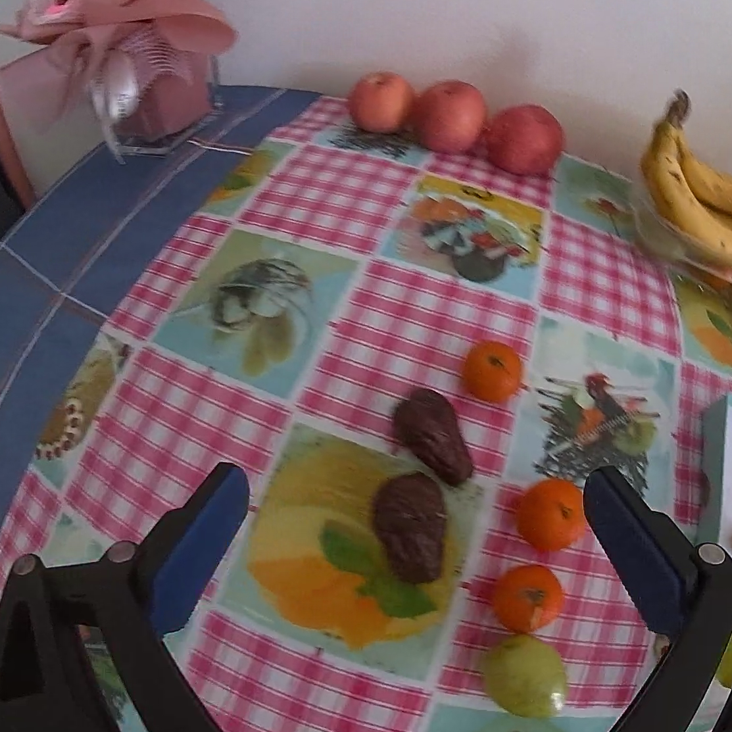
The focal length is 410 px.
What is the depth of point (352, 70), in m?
0.411
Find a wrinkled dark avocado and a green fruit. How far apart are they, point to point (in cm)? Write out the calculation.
Wrinkled dark avocado: pixel (425, 419), depth ≈ 19.9 cm
Green fruit: pixel (524, 675), depth ≈ 13.2 cm
Difference across the image ≈ 11.9 cm
Depth difference = 19.9 − 13.2 = 6.7 cm
Straight-line distance = √(difference across the image² + depth difference²) = √(11.9² + 6.7²) = 13.7 cm
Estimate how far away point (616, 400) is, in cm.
24.7
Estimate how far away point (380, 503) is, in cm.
17.7
